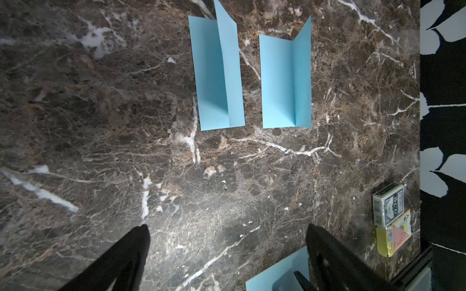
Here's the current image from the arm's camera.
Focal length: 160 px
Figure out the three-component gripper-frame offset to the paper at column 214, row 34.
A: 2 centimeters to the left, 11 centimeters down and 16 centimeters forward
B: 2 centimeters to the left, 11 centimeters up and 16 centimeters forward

B

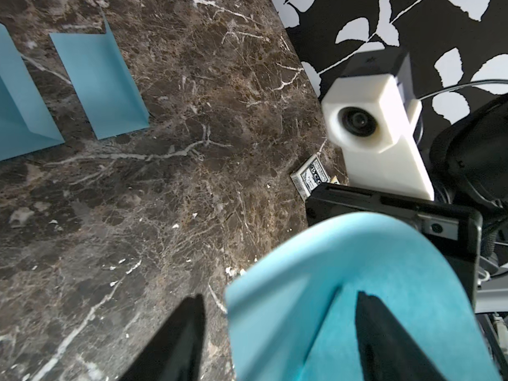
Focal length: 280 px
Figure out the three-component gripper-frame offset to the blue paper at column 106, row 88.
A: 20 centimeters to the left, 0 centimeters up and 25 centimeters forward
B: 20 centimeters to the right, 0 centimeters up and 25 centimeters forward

A

